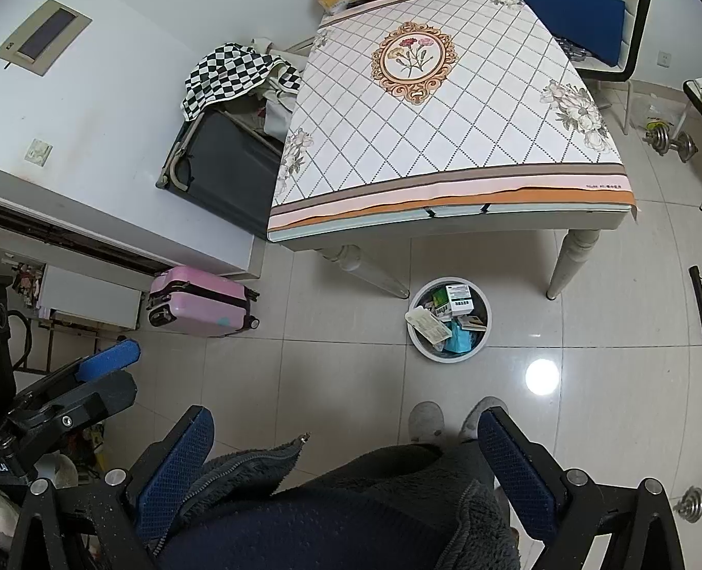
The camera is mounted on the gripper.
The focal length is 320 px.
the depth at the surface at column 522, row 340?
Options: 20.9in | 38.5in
38.5in
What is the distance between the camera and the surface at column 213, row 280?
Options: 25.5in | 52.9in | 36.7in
52.9in
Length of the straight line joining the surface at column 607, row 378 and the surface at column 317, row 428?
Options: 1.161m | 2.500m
1.161m
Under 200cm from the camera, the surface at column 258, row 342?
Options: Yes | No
Yes
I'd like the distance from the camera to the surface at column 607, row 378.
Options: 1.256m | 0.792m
0.792m
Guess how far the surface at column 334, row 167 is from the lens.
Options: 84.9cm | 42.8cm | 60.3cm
60.3cm
